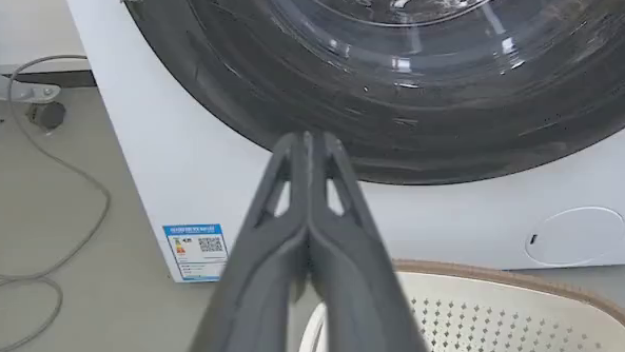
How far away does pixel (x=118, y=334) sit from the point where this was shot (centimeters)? Around 68.4cm.
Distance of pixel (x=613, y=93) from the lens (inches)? 16.4in or so.
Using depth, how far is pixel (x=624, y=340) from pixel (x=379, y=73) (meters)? Somewhere around 0.326m.
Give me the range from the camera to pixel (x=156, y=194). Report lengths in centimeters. About 57.2cm.
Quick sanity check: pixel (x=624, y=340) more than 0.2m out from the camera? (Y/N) Y
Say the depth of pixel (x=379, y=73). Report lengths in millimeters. About 470mm from the camera.
